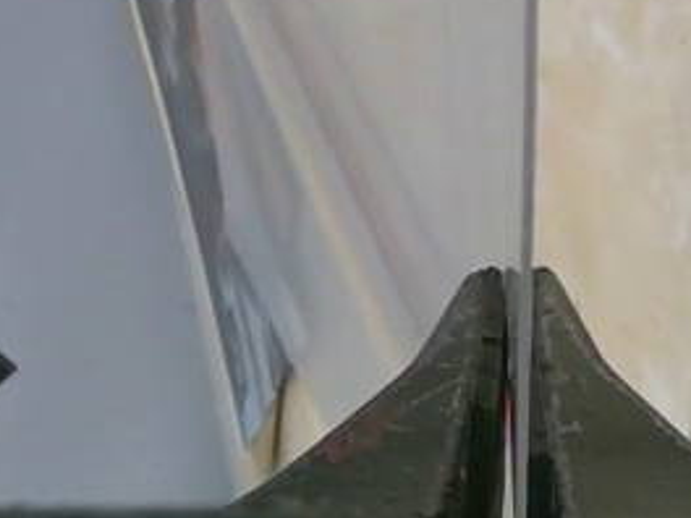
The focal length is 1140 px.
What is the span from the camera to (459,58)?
0.265 metres

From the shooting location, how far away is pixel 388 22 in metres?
0.309

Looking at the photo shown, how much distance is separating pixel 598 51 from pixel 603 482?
132 millimetres

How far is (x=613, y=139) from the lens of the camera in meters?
0.200

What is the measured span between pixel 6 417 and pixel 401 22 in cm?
71.6

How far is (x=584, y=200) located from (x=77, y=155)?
0.754m

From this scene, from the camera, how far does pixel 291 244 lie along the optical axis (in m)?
0.488

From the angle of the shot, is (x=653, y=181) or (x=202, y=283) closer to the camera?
(x=653, y=181)

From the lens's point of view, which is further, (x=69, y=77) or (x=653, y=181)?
(x=69, y=77)

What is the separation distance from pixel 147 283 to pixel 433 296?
652mm

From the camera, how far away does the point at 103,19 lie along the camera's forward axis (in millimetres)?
916

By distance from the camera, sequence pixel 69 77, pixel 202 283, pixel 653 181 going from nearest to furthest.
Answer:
pixel 653 181 → pixel 202 283 → pixel 69 77

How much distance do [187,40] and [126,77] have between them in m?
0.286

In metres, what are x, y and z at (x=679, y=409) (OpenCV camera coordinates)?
(0.060, 0.027, 0.200)

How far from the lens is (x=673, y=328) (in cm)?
19.4

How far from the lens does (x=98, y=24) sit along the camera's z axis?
91.6 centimetres

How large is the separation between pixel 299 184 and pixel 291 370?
0.132 m

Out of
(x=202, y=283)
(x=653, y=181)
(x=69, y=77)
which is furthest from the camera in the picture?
(x=69, y=77)

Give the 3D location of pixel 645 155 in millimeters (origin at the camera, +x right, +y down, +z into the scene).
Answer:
(52, -18, 191)

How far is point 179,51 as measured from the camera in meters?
0.691

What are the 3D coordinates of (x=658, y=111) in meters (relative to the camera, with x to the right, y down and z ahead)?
(0.052, -0.024, 0.182)

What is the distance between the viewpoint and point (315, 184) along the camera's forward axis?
43.2cm
